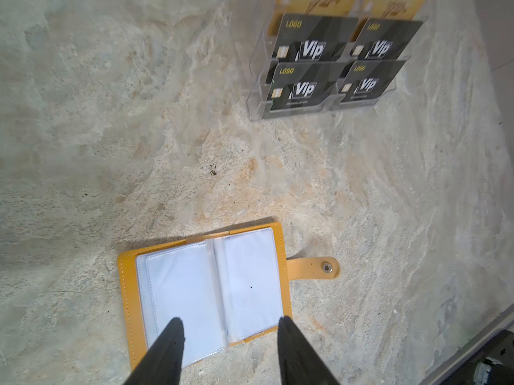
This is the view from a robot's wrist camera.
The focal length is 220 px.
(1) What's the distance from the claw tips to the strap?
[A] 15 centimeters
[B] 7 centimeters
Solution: [A] 15 centimeters
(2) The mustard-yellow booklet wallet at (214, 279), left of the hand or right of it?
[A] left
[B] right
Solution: [A] left
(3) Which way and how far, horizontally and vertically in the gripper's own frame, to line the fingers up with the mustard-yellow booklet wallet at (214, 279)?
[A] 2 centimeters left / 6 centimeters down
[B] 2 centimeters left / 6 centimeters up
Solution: [A] 2 centimeters left / 6 centimeters down
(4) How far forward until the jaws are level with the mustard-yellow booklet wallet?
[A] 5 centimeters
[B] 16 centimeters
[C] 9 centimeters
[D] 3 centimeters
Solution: [C] 9 centimeters
